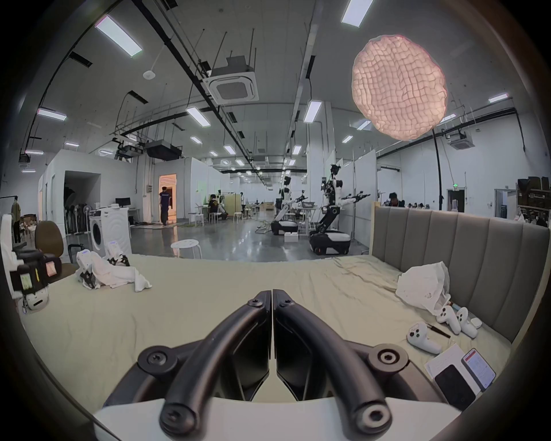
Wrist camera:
i need the depth for the surface at (215, 172)
Use meters. A rough figure will do. Return JSON. Answer: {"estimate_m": 7.3}
For the log: distance between the surface at (215, 172) and the surface at (258, 197) (meters)? A rough figure will do. Return JSON. Answer: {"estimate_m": 2.5}
Identify whichever of the surface at (194, 175) and the surface at (247, 243) lies farther from the camera. Return JSON. Answer: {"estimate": "surface at (194, 175)"}
Depth estimate for the surface at (239, 204), please. Use meters. A rough figure will do. Return JSON. Answer: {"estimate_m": 7.0}
depth check: the surface at (315, 293) vs the surface at (242, 283), which is farther
Return JSON. Answer: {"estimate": "surface at (242, 283)"}
Tell me the distance between the surface at (239, 204) and the surface at (247, 243). Use meters. A rough figure will do. Return JSON. Answer: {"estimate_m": 3.8}
Estimate the camera's range to the surface at (258, 197). Use meters. A rough figure will do. Return JSON. Answer: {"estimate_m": 7.3}
